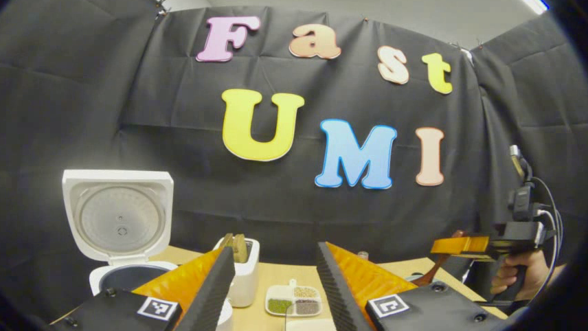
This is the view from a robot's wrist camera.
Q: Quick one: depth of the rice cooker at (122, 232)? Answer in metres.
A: 0.380 m
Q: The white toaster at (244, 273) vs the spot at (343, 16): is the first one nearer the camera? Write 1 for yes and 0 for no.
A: 1
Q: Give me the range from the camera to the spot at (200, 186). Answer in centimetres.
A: 90.7 cm
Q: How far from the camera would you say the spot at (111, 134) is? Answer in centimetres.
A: 75.6 cm
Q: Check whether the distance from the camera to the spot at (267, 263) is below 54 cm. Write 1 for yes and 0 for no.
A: 0
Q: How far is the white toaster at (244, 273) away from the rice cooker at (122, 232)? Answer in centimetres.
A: 33.2 cm
